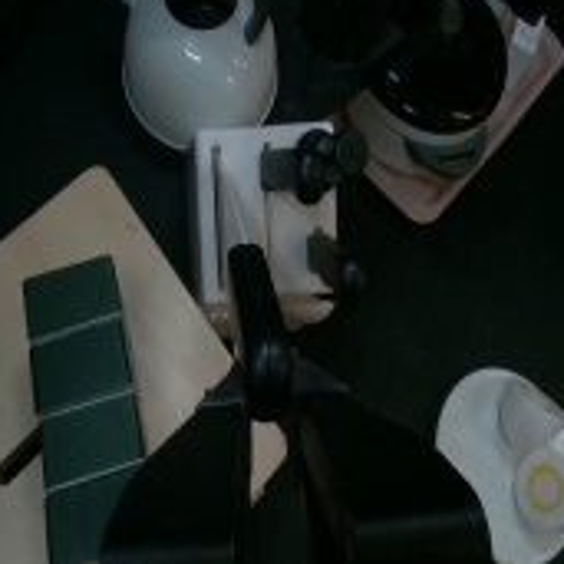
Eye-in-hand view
| range to the round white kettle at x=179, y=47 (cm) | 34.3 |
| the surface at x=351, y=235 camera depth (cm) | 38.2 |
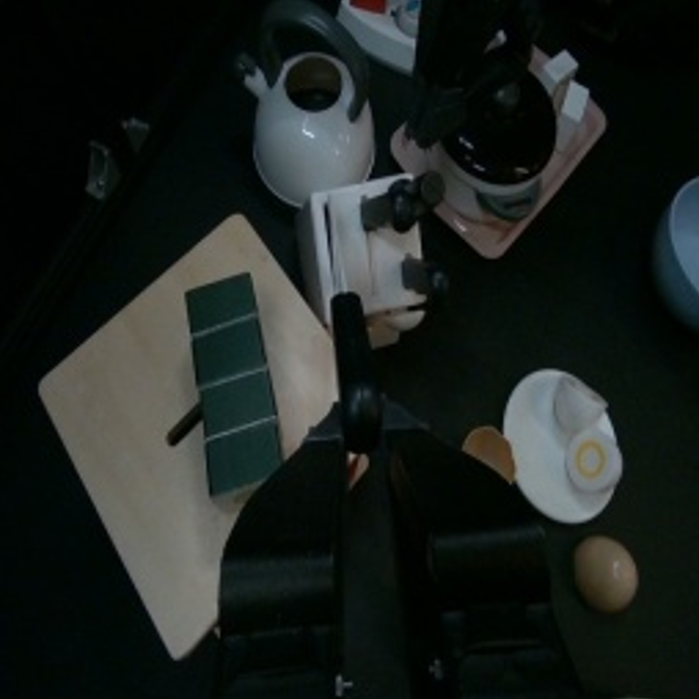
| range to the pale cutting board at x=122, y=452 (cm) | 25.9 |
| the surface at x=81, y=645 camera depth (cm) | 31.9 |
